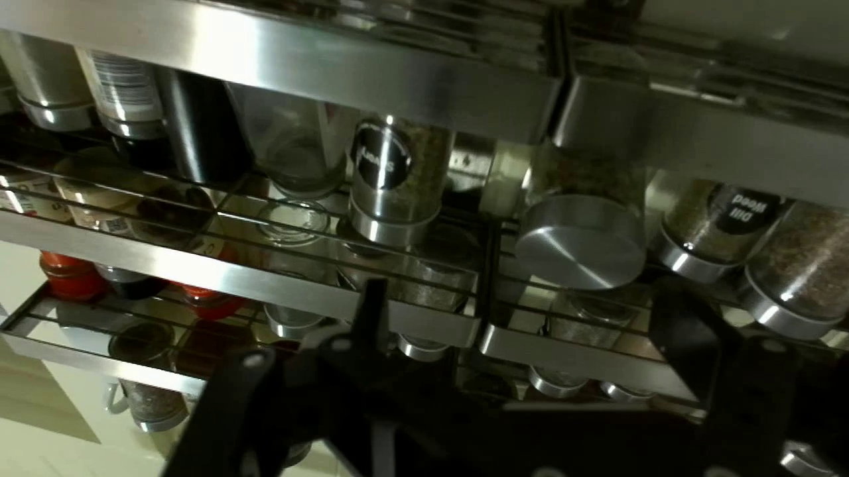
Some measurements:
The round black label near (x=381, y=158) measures 2.6 cm across.
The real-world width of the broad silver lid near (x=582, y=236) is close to 4.1 cm.
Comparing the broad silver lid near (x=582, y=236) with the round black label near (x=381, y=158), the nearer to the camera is the broad silver lid.
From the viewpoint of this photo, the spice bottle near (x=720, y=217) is 21.6 cm away.
